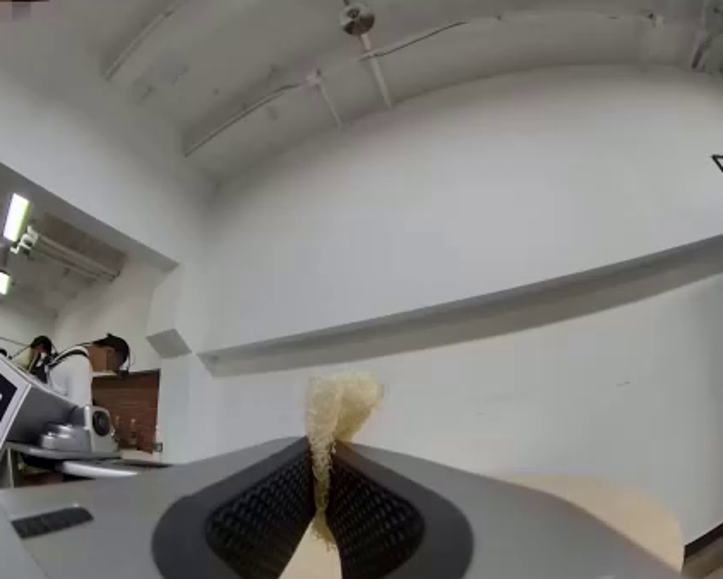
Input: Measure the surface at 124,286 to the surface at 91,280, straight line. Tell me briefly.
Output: Estimated: 5.7 feet.
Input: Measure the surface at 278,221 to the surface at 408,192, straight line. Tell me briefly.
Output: Estimated: 2.6 feet.
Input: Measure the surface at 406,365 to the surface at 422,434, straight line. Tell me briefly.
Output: Estimated: 1.0 feet.
